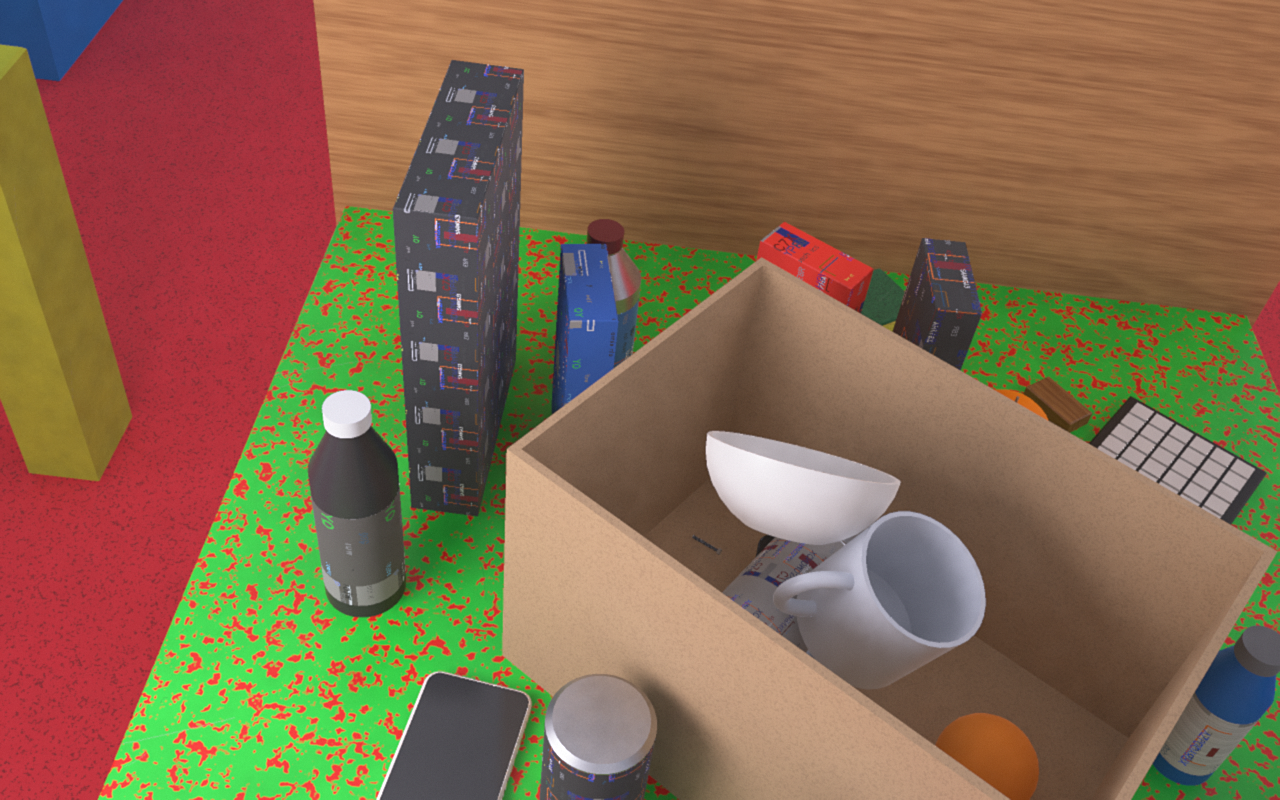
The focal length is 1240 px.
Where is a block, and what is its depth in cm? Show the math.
Pixel: (1058, 404)
Endpoints: (1031, 384), (1081, 426)
Span in the image = √((1081 − 1031)² + (426 − 384)²) = 65 px
Physical span ≈ 5.7 cm
Distance from the camera = focal length × physical span / span in the image = 1240 × 5.7 / 65 = 108.7 cm
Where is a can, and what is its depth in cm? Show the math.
Pixel: (597, 740)
Endpoints: (544, 734), (654, 742)
Span in the image = √((654 − 544)² + (742 − 734)²) = 110 px
Physical span ≈ 6.4 cm
Distance from the camera = focal length × physical span / span in the image = 1240 × 6.4 / 110 = 72.1 cm
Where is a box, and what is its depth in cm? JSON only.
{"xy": [460, 282], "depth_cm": 80.9}
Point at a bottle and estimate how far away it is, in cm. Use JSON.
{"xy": [1222, 707], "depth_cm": 80.5}
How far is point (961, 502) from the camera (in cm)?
87.5
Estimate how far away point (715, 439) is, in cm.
75.1
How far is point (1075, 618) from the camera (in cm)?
86.1
